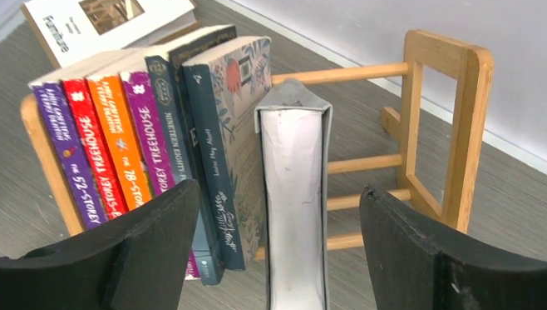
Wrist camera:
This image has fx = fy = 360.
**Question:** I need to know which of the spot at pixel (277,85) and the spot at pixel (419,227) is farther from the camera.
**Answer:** spot at pixel (277,85)

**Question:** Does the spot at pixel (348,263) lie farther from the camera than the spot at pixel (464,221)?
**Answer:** yep

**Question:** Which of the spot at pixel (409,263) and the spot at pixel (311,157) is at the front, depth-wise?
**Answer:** spot at pixel (409,263)

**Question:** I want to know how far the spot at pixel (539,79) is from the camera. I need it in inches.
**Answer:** 15.8

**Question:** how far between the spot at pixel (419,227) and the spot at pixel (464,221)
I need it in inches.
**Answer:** 10.9

